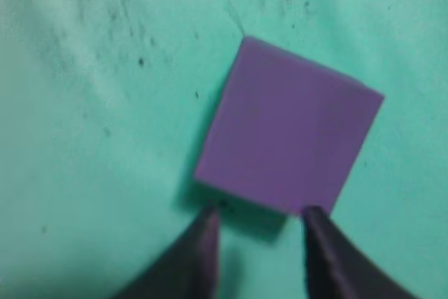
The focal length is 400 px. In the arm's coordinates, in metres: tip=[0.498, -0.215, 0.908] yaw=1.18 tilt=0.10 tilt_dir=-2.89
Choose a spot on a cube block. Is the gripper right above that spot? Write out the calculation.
Cube block: pixel (288, 139)
Spot straight below the gripper: (261, 156)
Offset right in the picture ≈ 0.010 m
Offset up in the picture ≈ 0.006 m
Picture right, in the arm's axes = (cos(yaw), sin(yaw)) = (cos(1.18), sin(1.18)) = (0.381, 0.925)
Picture up, in the arm's axes = (-sin(yaw), cos(yaw)) = (-0.925, 0.381)
Move = offset right × picture right + offset up × picture up = 0.010 × (0.381, 0.925) + 0.006 × (-0.925, 0.381) = (-0.002, 0.012) m
New position = tip + move = (0.498, -0.215) + (-0.002, 0.012) = (0.496, -0.203) m
Length of the move = √((-0.002)² + 0.012²) = 0.012 m
Lined up (within 0.02 m)? 0.012 < 0.02, so yes
